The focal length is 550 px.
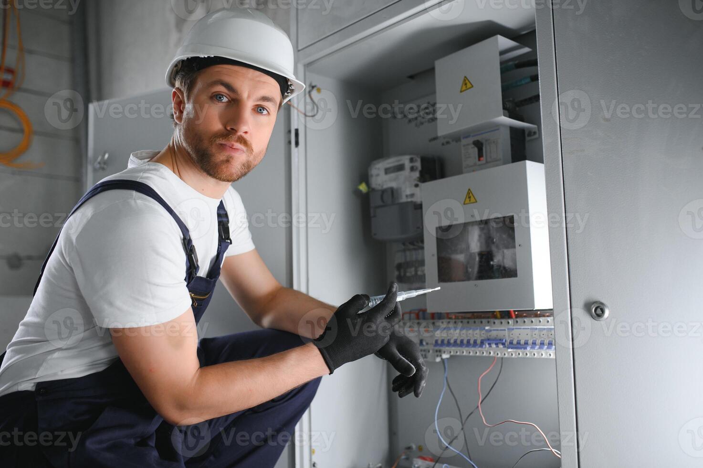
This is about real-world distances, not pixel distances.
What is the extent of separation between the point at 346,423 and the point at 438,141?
1.25 m

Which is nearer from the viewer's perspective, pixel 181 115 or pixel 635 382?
pixel 635 382

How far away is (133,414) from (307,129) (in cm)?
130

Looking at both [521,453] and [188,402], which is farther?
[521,453]

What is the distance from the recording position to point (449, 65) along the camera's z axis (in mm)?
2049

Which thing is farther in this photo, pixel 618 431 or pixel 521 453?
pixel 521 453

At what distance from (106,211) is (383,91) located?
5.48 ft

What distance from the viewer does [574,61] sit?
4.60ft

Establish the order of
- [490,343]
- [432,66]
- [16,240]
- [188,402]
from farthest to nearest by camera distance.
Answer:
[16,240] → [432,66] → [490,343] → [188,402]

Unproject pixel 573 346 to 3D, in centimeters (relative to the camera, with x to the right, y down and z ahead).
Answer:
(54, 27, 133)

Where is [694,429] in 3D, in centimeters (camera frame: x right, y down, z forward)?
(74, 42, 119)

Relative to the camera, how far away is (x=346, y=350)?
1380 mm

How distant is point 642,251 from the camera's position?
127 cm

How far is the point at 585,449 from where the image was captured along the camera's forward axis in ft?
4.27

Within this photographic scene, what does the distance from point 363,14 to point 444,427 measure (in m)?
1.64

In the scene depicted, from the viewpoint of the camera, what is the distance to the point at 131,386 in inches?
54.3

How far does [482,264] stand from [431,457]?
2.95 feet

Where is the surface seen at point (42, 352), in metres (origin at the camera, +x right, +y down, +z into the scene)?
(-0.74, 0.28, 1.33)

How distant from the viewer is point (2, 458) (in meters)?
1.23

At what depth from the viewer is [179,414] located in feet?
4.11

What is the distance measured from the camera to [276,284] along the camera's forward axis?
1923 millimetres

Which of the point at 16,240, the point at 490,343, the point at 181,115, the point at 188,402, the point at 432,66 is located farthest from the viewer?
the point at 16,240

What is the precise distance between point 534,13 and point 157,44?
225 centimetres
